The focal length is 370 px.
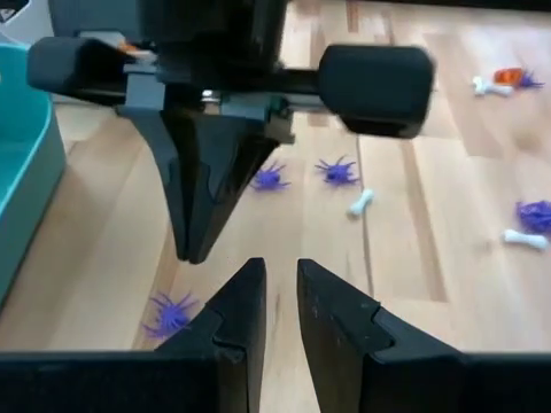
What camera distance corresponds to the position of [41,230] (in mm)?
235

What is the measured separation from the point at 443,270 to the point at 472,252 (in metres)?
0.026

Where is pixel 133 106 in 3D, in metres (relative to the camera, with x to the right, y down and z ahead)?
(-0.063, -0.044, 0.160)

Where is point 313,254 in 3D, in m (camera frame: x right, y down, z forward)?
(0.024, 0.030, 0.238)

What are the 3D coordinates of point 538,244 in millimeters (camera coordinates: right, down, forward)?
(171, 25, 253)

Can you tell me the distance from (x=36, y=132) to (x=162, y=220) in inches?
4.95

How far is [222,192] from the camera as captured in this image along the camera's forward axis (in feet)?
0.549

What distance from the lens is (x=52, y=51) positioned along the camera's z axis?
0.169m

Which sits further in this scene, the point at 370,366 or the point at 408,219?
the point at 408,219

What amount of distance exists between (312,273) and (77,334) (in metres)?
0.162

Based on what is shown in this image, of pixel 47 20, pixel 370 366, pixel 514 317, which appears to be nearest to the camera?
pixel 370 366

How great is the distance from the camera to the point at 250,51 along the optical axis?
5.81 inches

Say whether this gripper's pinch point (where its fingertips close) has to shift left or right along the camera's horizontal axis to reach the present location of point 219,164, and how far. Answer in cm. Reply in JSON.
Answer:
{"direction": "left", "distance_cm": 2.7}

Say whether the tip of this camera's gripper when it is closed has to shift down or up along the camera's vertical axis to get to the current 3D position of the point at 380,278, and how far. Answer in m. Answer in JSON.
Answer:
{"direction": "down", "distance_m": 0.024}

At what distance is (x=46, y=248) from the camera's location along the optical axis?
0.743 ft

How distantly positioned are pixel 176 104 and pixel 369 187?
0.539 ft

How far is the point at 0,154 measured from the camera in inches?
10.72

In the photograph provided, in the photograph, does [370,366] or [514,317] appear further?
[514,317]

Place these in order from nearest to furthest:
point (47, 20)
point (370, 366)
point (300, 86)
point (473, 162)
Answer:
1. point (370, 366)
2. point (300, 86)
3. point (473, 162)
4. point (47, 20)

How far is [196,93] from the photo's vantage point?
176mm

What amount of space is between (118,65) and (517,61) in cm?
41.8

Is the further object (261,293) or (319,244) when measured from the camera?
(319,244)

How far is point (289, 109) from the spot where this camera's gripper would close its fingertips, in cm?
8.3

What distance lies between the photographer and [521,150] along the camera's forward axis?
0.318 metres

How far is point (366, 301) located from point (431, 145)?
0.270 m

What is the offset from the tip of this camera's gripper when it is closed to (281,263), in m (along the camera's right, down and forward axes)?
(0.001, 0.015, 0.123)

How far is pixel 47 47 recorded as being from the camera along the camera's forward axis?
0.170 m
